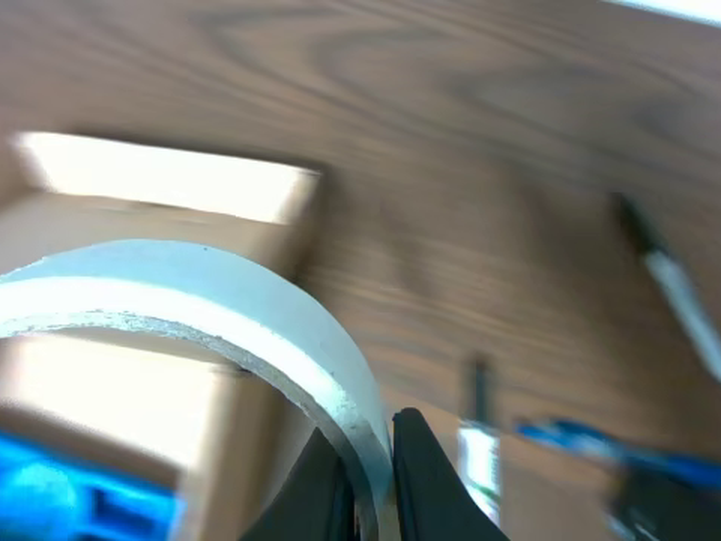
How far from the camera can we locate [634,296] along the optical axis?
1.013ft

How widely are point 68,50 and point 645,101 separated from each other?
43.0cm

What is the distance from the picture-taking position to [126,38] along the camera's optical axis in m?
0.374

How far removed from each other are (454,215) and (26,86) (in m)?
0.332

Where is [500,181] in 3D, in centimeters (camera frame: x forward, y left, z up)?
(33.2, -9.7, 6.2)

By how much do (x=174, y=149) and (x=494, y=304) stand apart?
24.7cm

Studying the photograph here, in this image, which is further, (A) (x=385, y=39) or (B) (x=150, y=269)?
(A) (x=385, y=39)

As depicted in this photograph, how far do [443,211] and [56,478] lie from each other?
282 mm

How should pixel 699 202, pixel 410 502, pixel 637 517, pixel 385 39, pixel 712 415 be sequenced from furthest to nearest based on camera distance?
pixel 385 39 > pixel 699 202 > pixel 712 415 > pixel 637 517 > pixel 410 502

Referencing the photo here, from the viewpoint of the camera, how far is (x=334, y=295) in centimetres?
32.0

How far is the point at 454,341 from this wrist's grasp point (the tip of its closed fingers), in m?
0.222

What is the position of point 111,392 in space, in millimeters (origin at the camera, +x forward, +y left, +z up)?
(312, 157, -77)

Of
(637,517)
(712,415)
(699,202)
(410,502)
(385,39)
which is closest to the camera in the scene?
(410,502)

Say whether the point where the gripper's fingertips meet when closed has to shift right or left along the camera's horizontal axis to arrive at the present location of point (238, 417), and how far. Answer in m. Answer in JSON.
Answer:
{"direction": "left", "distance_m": 0.060}

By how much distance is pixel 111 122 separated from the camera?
1.174 ft

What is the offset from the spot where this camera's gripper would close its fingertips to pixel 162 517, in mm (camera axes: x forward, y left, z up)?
(182, 114, -105)

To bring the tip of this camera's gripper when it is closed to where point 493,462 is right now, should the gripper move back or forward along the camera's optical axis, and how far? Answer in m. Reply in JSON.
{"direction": "forward", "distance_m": 0.196}

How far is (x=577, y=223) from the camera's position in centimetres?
32.3

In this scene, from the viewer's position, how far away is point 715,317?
303mm

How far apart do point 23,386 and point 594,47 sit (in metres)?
0.458

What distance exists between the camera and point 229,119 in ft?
1.159

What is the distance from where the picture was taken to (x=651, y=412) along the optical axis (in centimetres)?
29.3

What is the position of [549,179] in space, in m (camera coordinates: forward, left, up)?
(0.331, -0.130, 0.063)

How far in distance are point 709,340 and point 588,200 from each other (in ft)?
0.376

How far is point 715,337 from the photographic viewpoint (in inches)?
11.58

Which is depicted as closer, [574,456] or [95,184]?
[574,456]
